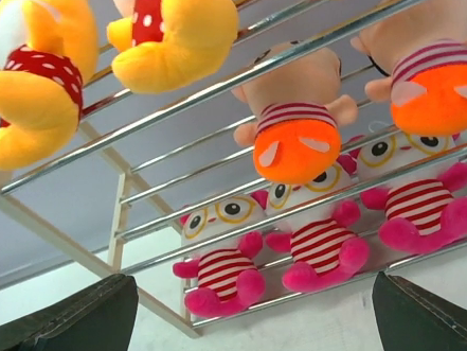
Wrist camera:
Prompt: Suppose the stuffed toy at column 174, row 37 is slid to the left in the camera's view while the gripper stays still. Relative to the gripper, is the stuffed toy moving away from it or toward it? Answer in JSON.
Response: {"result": "away from it"}

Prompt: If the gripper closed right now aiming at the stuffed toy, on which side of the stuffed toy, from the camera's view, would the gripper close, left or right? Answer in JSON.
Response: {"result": "right"}

